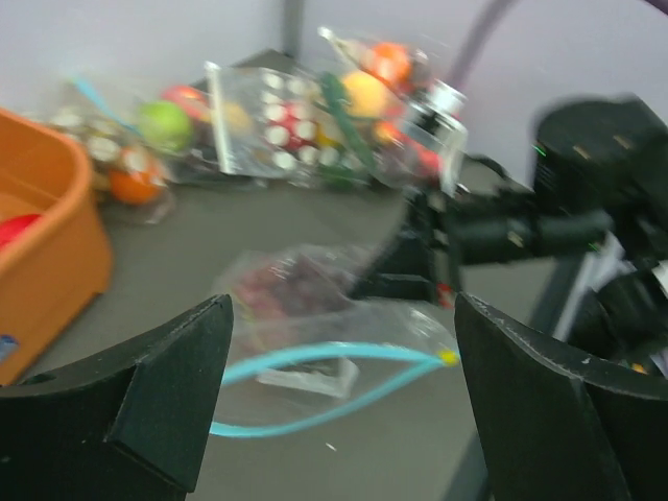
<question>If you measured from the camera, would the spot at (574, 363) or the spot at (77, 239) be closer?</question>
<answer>The nearer one is the spot at (574, 363).</answer>
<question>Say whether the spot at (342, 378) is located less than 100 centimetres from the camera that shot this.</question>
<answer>yes</answer>
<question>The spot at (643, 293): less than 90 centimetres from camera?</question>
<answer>yes</answer>
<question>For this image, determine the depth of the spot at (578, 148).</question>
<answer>Estimated at 23.6 centimetres.</answer>
